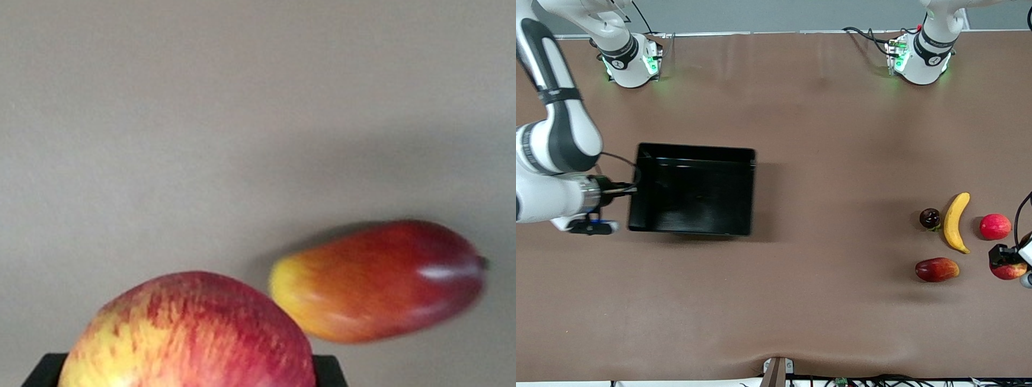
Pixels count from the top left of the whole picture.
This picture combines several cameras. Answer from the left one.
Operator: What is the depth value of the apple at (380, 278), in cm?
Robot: Approx. 31.3 centimeters
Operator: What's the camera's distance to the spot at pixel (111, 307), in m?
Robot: Approx. 0.142 meters
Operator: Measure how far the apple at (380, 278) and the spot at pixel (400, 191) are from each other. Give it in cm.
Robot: Approx. 7.5 centimeters
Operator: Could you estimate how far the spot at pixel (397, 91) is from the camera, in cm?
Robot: Approx. 36.3 centimeters
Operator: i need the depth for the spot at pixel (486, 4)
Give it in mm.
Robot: Approx. 361 millimeters
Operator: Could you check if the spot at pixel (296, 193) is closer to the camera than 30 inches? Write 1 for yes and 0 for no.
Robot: 1
